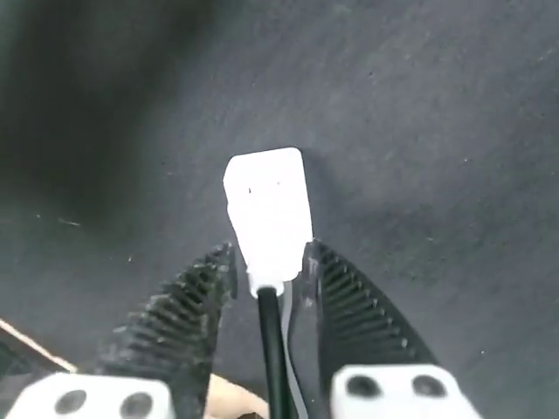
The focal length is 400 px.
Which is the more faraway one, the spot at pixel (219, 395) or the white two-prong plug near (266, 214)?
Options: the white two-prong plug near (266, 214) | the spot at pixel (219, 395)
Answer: the spot at pixel (219, 395)
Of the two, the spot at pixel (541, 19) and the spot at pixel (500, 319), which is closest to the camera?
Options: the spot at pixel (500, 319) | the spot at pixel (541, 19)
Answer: the spot at pixel (541, 19)
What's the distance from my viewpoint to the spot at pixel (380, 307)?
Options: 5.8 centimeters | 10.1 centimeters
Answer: 10.1 centimeters
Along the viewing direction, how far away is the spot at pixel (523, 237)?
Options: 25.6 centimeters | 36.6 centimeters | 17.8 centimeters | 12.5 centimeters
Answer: 17.8 centimeters
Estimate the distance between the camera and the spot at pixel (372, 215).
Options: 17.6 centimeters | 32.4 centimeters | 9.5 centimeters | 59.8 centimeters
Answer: 17.6 centimeters
